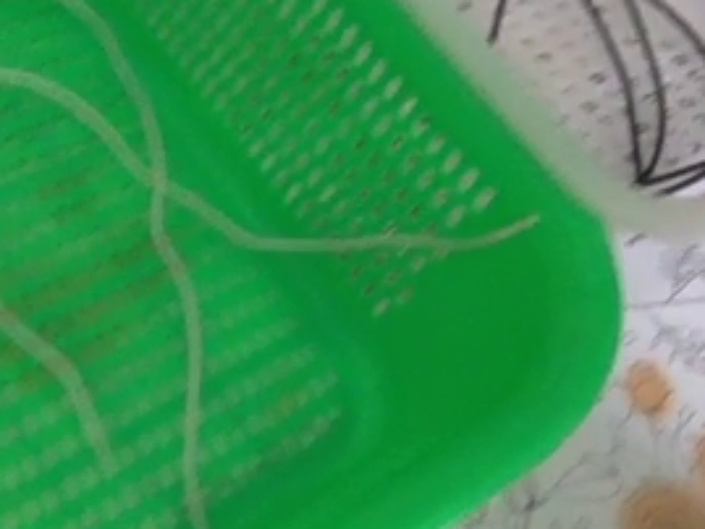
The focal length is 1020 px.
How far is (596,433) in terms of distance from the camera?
362 mm

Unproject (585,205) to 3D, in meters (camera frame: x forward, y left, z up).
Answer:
(0.277, -0.062, 0.015)

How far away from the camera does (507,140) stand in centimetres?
28.6

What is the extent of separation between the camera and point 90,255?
0.337 m

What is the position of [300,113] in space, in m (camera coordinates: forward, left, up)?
(0.338, 0.018, 0.049)

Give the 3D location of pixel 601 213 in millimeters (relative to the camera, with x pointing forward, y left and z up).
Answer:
(276, -66, 13)

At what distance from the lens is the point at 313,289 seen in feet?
1.158

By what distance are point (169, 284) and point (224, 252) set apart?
23 millimetres

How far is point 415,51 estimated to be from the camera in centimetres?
29.6

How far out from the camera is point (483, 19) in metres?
0.449

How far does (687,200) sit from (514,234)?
0.047 meters

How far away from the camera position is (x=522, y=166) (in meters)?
0.290

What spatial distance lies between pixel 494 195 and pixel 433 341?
56 mm

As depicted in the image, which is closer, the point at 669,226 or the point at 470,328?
the point at 669,226

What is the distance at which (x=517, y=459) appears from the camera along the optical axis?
9.27 inches

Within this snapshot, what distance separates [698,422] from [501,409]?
15.4 cm

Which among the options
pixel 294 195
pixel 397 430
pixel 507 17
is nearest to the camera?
pixel 397 430

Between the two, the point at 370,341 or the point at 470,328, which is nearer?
the point at 470,328

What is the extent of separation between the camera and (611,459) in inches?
14.09

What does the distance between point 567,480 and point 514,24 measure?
0.205 meters

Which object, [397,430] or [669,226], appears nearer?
[669,226]

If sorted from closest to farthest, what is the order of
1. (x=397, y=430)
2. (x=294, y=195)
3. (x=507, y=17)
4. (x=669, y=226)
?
(x=669, y=226)
(x=397, y=430)
(x=294, y=195)
(x=507, y=17)

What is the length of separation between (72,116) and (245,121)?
6.3 cm
